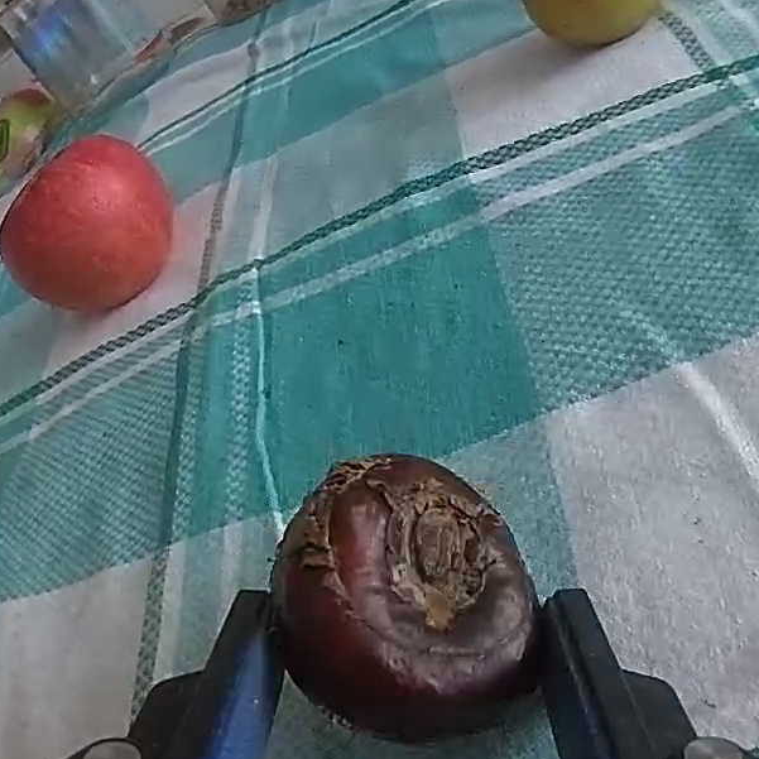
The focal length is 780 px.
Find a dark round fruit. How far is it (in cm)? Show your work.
Pixel: (406, 595)
Opposite edges: (384, 454), (423, 738)
Apparent size = √((423 − 384)² + (738 − 454)²) = 287 px
Real size ≈ 4.4 cm
Depth = focal length × real size / apparent size = 780 × 4.4 / 287 = 12.0 cm
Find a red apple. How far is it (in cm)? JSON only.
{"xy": [82, 241], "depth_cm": 24.7}
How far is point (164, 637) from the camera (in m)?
0.166
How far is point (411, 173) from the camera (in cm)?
23.5
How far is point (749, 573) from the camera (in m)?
0.116
